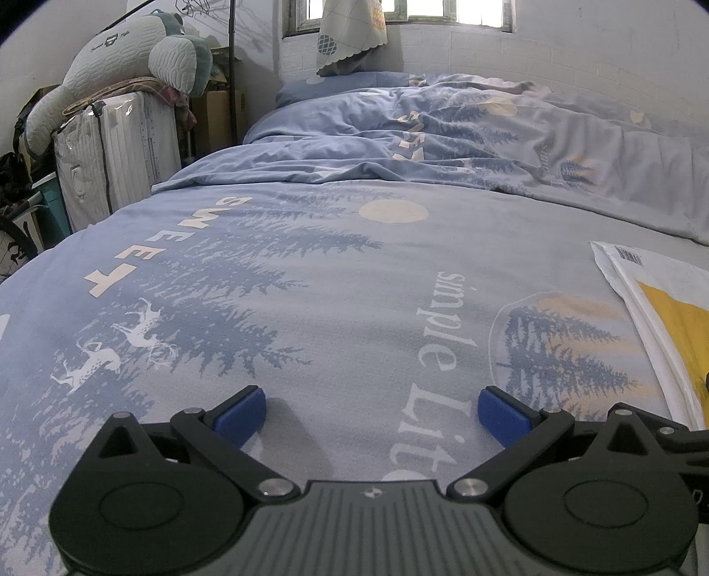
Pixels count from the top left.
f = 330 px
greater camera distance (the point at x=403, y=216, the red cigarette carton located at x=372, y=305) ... not in the image
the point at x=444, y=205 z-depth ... 40 cm
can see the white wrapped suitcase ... yes
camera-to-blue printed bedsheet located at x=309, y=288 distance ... 23 cm
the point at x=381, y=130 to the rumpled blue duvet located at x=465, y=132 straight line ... 22 cm
